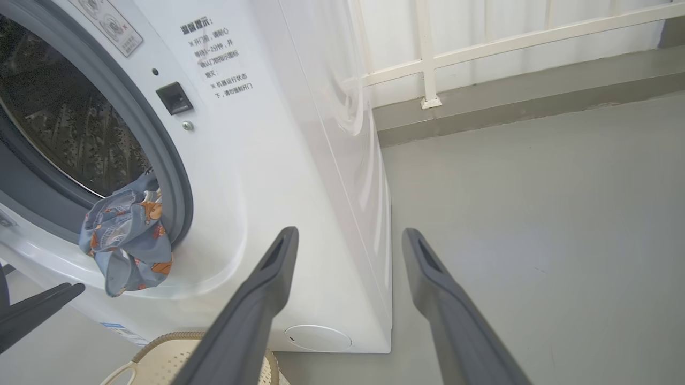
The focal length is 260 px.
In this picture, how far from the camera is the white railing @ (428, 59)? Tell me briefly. In this image, the depth of the white railing @ (428, 59) is roughly 70.1 centimeters.
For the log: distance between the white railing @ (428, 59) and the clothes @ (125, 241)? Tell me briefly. The 3D distance between the white railing @ (428, 59) and the clothes @ (125, 241) comes to 75.2 centimeters.
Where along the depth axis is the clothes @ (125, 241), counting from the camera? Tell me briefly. Measured from the camera, the clothes @ (125, 241) is 25.6 centimeters away.
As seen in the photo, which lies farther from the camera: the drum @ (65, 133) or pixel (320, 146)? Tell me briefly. Of the drum @ (65, 133) and pixel (320, 146), the camera is farther from the drum @ (65, 133).
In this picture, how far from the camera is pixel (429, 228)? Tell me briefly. The distance between the lens and pixel (429, 228) is 54.1 centimeters.
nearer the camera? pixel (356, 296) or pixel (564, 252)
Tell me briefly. In the comparison between pixel (356, 296) and pixel (564, 252), the closer to the camera is pixel (356, 296).
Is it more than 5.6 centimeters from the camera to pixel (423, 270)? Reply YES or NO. YES
